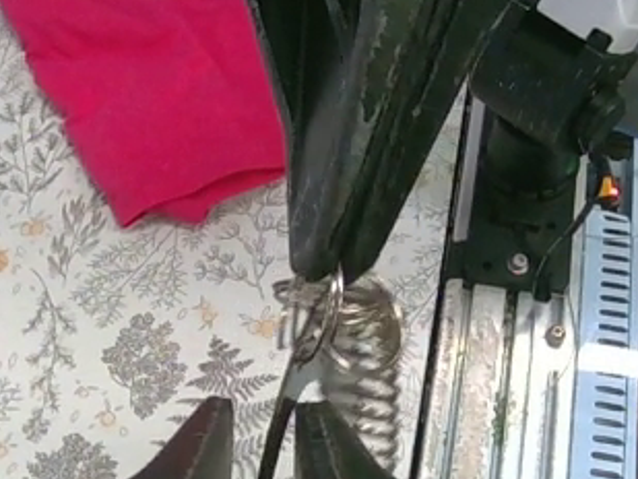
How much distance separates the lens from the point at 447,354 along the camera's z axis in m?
0.531

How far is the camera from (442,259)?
1.876 ft

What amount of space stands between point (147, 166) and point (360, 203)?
47.8cm

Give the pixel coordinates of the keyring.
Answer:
(360,349)

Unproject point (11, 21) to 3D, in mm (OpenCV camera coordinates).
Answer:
(-257, -181, 674)

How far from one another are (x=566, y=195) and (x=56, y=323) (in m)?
0.370

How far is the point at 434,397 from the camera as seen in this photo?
516 mm

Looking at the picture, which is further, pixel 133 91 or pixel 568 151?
pixel 133 91

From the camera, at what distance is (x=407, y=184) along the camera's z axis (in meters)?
0.130

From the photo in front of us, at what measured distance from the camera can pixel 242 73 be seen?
24.77 inches

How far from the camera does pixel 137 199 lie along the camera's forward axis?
0.577m

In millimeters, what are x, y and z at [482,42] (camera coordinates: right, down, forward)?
(24, -29, 125)

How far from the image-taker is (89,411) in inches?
20.20

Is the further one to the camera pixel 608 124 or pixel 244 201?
pixel 244 201

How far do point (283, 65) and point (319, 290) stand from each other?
41mm

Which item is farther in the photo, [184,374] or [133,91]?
[133,91]

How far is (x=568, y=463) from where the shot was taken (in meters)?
0.493
